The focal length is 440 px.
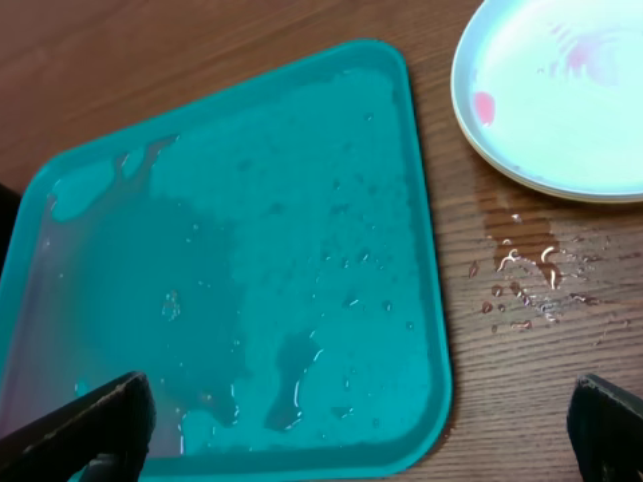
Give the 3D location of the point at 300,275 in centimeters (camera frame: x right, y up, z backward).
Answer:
(-1.3, -2.4, -30.3)

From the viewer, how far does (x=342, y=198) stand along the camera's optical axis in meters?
0.309

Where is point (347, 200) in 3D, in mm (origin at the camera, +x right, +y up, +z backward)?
(19, 29, -307)

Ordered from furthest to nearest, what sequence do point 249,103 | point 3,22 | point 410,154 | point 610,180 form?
point 3,22 > point 249,103 > point 410,154 > point 610,180

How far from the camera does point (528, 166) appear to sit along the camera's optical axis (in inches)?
9.77

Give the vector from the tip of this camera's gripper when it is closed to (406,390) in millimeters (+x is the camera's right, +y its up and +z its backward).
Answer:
(41, -51, -149)

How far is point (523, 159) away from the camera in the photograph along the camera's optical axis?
25.2 cm

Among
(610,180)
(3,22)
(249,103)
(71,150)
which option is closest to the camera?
(610,180)

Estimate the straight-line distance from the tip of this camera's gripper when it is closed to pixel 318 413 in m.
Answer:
0.183

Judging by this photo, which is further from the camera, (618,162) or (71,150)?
(71,150)

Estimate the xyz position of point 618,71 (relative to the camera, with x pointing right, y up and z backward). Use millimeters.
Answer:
(177, 101, -243)

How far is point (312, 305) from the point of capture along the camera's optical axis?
0.954 ft

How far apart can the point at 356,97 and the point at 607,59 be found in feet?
0.561

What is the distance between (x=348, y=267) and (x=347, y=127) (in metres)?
0.112

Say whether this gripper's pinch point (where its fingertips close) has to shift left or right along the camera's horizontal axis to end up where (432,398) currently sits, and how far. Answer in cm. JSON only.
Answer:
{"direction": "right", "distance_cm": 5.3}

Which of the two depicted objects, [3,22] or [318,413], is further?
[3,22]

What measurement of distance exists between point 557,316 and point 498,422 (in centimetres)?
6.4

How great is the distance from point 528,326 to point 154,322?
0.271 m

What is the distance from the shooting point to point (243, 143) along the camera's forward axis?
376 mm

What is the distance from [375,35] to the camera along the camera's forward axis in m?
0.355

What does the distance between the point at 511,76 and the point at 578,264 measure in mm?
131

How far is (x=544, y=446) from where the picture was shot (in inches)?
8.06

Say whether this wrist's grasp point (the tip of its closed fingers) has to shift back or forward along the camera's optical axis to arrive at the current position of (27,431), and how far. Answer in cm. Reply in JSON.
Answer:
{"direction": "back", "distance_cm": 2.5}

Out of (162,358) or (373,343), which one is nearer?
(373,343)

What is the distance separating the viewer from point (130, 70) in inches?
19.90

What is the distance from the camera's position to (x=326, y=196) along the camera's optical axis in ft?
1.040

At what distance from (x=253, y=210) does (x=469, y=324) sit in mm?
185
